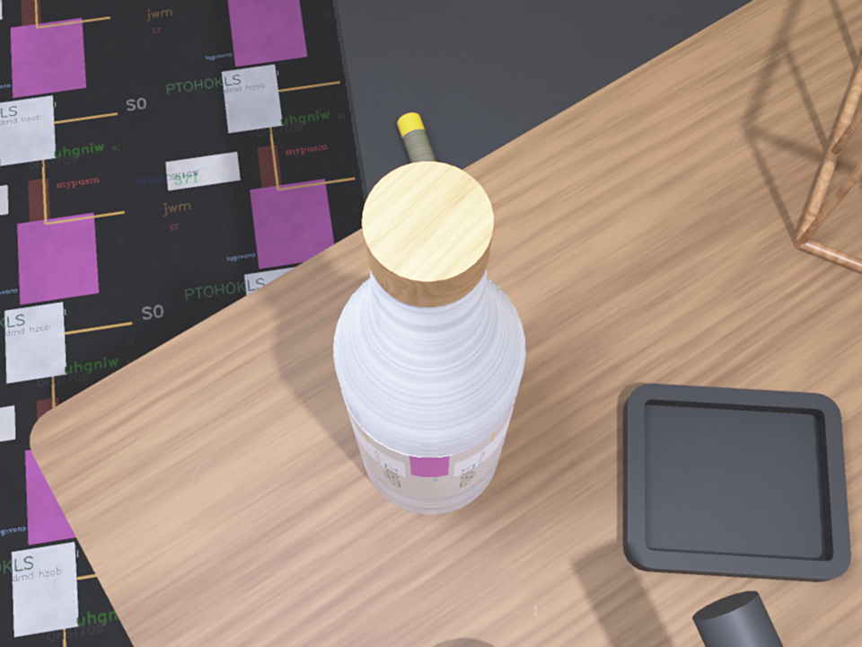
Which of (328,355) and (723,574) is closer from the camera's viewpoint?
(723,574)

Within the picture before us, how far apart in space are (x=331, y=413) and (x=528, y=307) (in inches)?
3.98

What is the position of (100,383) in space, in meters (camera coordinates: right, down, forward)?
(-0.147, 0.027, 0.468)

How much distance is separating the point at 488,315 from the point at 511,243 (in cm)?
20.2

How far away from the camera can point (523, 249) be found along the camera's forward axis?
48.9cm

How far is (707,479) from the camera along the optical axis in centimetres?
45.0

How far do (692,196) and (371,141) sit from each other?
155 millimetres

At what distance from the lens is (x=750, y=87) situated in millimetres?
518

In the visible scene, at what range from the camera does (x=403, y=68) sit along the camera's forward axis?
52.2 cm

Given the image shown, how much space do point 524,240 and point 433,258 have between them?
0.258 m

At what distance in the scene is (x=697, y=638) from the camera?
43.2 centimetres

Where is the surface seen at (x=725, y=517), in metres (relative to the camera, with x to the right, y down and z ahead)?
(0.125, 0.082, 0.445)

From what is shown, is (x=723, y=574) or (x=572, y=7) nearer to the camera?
(x=723, y=574)

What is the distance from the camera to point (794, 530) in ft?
1.454

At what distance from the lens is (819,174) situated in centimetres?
49.7

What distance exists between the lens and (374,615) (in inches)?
17.13
